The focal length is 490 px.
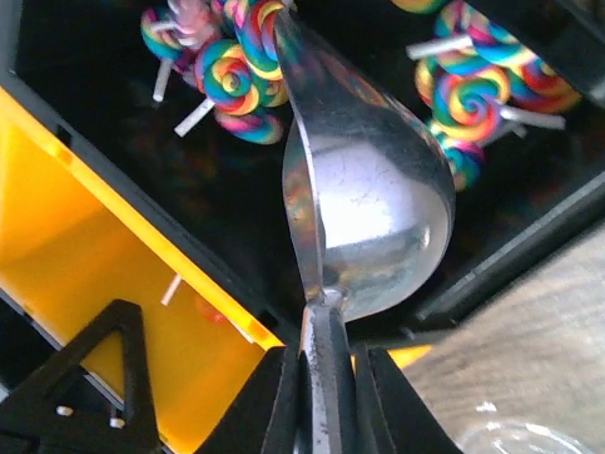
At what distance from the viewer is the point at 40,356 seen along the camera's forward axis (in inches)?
12.41

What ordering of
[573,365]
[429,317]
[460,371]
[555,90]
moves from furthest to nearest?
1. [460,371]
2. [573,365]
3. [429,317]
4. [555,90]

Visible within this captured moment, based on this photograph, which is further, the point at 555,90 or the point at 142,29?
the point at 142,29

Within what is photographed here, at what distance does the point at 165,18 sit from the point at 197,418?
17.8 centimetres

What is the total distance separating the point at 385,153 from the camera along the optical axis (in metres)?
0.10

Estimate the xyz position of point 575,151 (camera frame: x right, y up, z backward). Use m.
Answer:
(0.081, 0.022, -0.140)

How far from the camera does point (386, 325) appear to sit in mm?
161

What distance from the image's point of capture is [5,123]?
17.1 cm

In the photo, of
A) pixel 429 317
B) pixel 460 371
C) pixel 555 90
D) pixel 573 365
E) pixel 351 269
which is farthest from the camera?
pixel 460 371

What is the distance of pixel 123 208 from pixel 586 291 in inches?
6.71

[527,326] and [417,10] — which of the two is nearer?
[417,10]

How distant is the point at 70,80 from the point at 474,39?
0.432 feet

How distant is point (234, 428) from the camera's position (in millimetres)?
64

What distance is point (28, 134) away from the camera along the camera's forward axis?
0.551ft

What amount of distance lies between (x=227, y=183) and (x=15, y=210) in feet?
0.34

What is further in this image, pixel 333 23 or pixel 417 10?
pixel 333 23

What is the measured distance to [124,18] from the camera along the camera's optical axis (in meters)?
0.17

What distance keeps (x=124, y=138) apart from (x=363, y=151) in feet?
0.31

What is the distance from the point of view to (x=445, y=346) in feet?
0.76

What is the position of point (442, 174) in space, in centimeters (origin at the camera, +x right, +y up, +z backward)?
(3.2, 1.2, -10.8)

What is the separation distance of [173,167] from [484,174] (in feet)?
0.36

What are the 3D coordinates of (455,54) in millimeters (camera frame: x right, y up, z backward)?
(47, 53, -146)

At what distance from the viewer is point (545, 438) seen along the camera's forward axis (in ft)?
0.75
